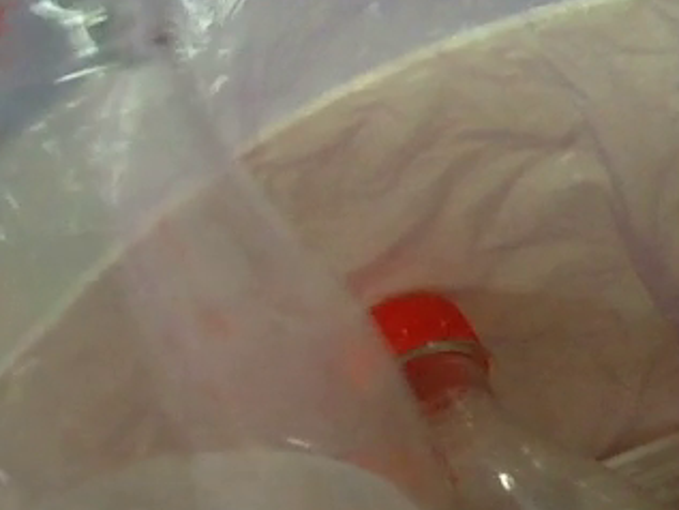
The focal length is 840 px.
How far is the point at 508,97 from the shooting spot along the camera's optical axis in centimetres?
15.3

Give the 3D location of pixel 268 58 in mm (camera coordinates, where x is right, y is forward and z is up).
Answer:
(-13, 146, 34)

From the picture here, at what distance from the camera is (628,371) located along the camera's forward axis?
215 millimetres

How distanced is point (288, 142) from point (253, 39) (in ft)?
0.061

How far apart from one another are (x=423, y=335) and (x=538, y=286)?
33mm

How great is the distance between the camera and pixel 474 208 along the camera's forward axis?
175mm

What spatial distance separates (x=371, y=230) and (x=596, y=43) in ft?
0.181

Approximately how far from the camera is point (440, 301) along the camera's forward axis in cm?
18.7

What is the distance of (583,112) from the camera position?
157 mm

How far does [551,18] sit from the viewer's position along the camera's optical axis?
0.460 feet

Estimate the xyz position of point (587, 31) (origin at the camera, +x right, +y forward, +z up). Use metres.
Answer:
(0.041, 0.142, 0.037)

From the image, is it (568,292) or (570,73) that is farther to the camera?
(568,292)

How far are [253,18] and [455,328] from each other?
79 millimetres

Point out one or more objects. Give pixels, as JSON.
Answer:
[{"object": "clear red-capped plastic bottle", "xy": [78, 410]}]

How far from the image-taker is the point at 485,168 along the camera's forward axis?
16.7 centimetres

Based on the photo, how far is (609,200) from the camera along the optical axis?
0.573 ft

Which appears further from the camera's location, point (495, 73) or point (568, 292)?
point (568, 292)

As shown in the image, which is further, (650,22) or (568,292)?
(568,292)
